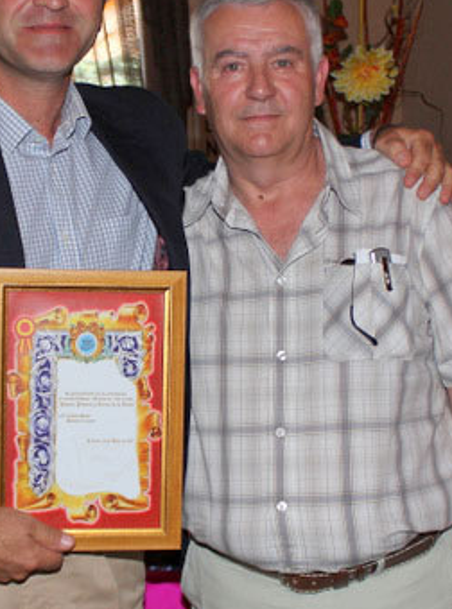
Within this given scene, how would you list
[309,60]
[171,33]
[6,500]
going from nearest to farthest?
[6,500] < [309,60] < [171,33]

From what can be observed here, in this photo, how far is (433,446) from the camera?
5.18 feet

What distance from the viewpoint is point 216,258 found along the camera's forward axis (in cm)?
163

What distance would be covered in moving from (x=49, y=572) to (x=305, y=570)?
388 mm

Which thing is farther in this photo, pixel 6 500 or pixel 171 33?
pixel 171 33

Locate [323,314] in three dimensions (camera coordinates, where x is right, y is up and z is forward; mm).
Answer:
(150, -16, 1551)

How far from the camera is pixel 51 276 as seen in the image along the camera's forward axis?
1339mm

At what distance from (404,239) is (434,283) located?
8 centimetres

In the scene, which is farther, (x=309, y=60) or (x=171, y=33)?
(x=171, y=33)

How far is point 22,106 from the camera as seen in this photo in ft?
5.14

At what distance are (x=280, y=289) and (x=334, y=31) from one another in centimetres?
203

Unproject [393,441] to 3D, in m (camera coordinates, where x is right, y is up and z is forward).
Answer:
(0.25, -0.21, 1.53)

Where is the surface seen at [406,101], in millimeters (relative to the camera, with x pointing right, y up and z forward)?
(775, 878, 4420)

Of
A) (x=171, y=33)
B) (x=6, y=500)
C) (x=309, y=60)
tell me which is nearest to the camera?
(x=6, y=500)

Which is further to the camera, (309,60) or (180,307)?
(309,60)

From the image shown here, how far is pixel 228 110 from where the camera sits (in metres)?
1.62

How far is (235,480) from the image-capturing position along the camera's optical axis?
1.54 meters

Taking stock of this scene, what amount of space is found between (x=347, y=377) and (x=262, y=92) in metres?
0.47

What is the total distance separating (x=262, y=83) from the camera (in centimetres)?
160

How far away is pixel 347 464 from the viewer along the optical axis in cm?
152

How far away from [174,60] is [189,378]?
2863 mm

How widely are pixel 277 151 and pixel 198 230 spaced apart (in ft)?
0.62

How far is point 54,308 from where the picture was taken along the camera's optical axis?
1365mm
